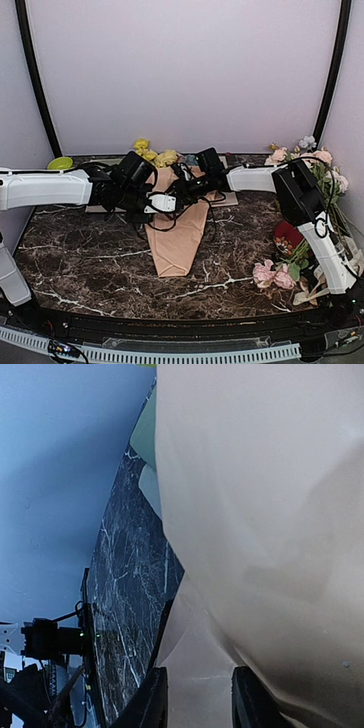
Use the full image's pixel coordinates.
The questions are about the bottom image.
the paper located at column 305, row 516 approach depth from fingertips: 3.5 cm
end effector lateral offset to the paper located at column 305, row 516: right: 4.3 cm
